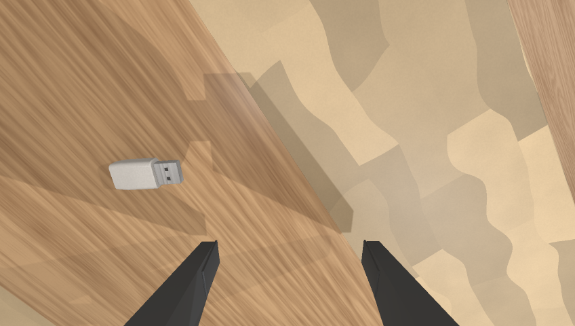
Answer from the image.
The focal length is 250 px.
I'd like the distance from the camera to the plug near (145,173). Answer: 12.6 cm.
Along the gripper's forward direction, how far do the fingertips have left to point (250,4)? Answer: 1.2 cm.
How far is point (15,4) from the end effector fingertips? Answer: 17.1 cm.
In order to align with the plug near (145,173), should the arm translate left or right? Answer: Left.
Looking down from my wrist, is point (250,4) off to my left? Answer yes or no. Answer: Yes.
